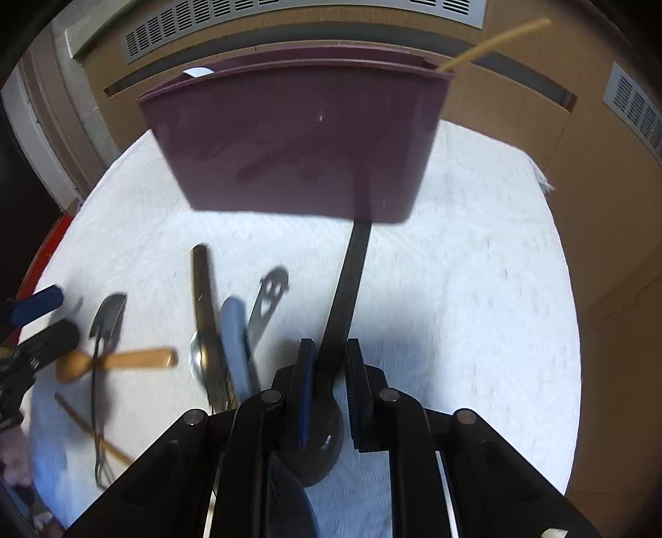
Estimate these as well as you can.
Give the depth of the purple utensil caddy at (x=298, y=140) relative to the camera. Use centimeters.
12.0
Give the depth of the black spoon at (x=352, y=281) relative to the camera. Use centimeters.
14.7
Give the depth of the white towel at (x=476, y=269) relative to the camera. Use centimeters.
15.0
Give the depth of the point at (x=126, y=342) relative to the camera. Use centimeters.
12.8
